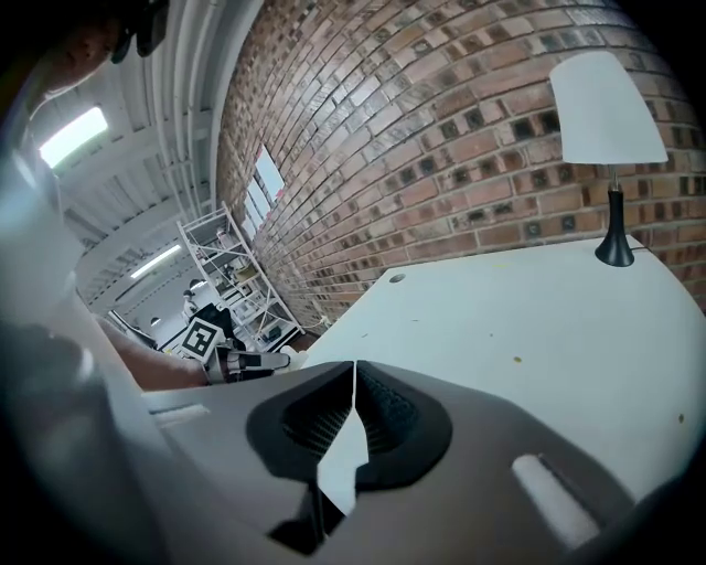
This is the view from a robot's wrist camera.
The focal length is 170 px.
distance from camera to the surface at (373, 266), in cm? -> 74.2
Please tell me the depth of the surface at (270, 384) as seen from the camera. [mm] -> 62
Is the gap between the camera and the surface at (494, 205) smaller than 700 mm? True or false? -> true
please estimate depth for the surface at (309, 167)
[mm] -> 643
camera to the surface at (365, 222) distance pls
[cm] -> 63.4
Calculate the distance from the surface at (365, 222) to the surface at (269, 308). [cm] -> 226.7
